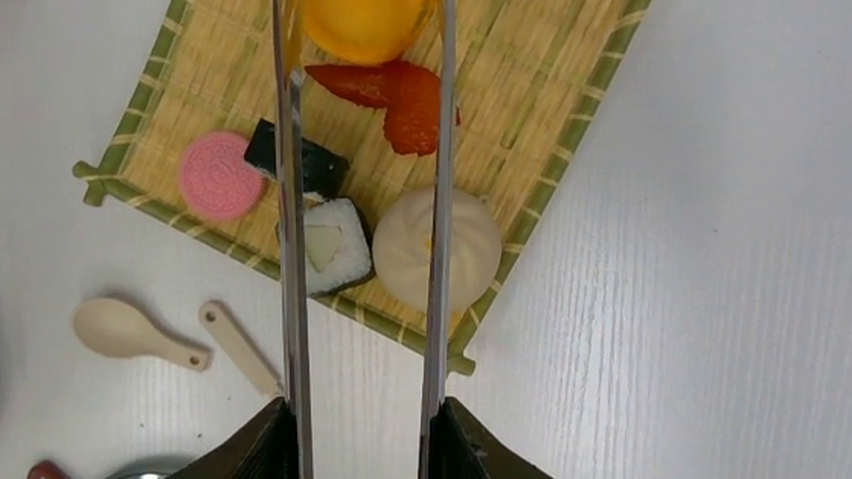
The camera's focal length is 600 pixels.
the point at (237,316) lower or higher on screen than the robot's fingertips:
higher
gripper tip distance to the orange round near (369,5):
19.8 centimetres
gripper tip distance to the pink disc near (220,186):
19.1 centimetres
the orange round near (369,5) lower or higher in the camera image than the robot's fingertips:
higher
